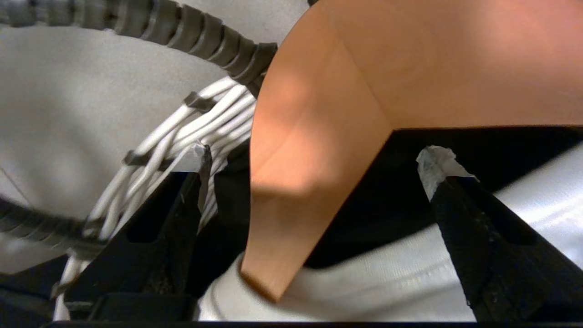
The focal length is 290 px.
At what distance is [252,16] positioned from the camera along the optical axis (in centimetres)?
37.2

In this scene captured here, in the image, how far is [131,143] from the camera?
0.469 m
